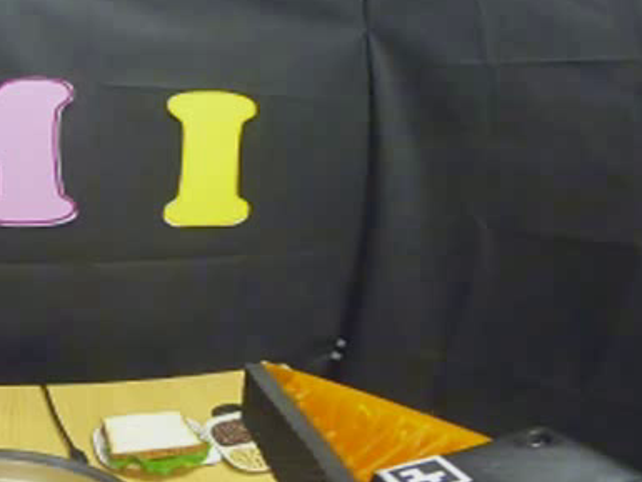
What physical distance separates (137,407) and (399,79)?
86.5cm

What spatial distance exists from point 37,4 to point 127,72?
8.26 inches

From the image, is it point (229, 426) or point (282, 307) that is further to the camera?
point (282, 307)

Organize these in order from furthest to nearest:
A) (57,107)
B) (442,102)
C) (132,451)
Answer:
(442,102) > (57,107) > (132,451)

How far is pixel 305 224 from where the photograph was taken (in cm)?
102.2

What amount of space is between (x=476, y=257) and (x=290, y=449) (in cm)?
92.2

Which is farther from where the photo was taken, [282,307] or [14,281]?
[282,307]

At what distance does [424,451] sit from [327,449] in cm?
2.3

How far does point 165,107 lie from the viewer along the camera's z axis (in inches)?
31.96

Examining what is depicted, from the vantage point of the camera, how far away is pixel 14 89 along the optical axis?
658mm

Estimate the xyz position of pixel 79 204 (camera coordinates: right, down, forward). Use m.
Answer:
(-0.397, -0.068, 0.762)

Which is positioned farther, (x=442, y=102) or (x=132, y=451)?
(x=442, y=102)

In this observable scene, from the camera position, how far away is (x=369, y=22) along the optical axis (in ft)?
3.398

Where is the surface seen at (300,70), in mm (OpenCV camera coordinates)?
(-20, -371, 947)

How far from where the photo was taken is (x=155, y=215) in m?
0.844

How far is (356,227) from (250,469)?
26.15 inches

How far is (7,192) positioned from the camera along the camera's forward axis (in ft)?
2.268

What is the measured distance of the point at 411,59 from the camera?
3.272ft

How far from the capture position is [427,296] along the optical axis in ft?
3.406

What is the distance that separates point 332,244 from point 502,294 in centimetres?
39.9

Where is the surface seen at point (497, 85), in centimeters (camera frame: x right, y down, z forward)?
(38.7, -31.4, 89.8)

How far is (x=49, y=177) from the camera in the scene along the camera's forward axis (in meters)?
0.725

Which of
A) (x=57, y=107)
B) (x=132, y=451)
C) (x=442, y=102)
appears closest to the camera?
(x=132, y=451)
